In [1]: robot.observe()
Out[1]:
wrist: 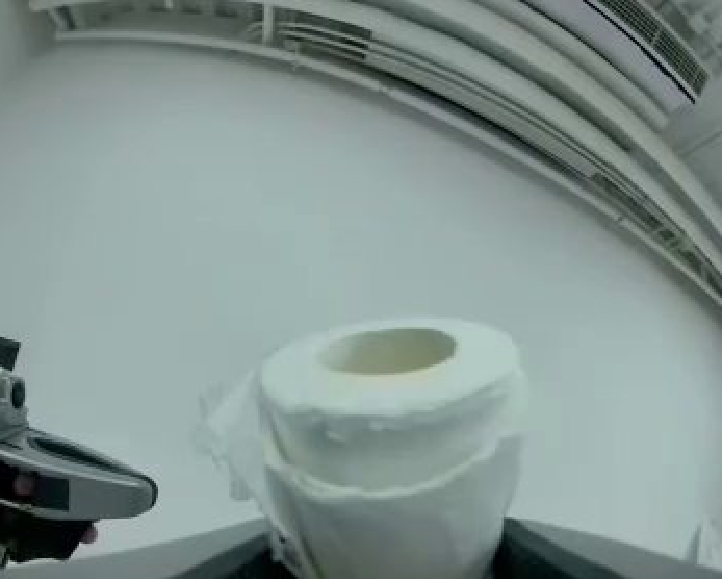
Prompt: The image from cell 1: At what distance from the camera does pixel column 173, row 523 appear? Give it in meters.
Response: 0.69 m

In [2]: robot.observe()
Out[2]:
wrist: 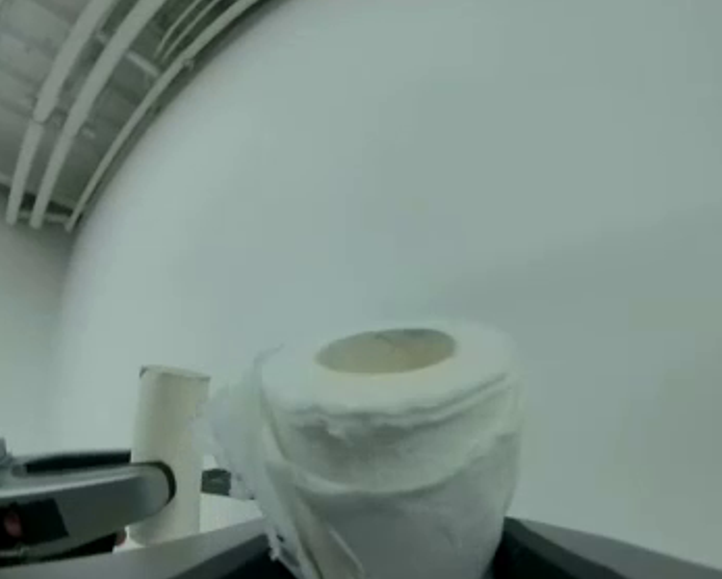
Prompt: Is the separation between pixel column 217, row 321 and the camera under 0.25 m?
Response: no

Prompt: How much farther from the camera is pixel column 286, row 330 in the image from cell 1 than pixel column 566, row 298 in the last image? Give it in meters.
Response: 0.73 m

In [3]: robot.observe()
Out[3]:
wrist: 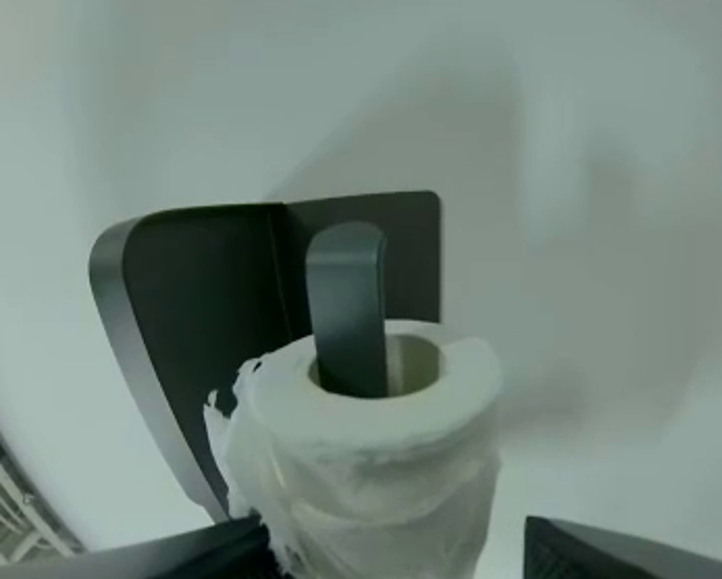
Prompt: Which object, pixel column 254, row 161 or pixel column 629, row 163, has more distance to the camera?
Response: pixel column 254, row 161

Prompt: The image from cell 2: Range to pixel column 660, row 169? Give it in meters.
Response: 0.24 m

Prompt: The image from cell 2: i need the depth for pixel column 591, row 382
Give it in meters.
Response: 0.21 m

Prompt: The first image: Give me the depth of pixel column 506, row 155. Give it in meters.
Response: 1.49 m

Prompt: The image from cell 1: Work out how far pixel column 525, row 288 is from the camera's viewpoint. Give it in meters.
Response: 1.21 m

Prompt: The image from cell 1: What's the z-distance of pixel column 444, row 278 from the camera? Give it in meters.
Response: 1.15 m

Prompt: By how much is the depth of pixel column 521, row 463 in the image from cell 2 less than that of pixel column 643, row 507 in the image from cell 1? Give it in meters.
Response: 0.71 m

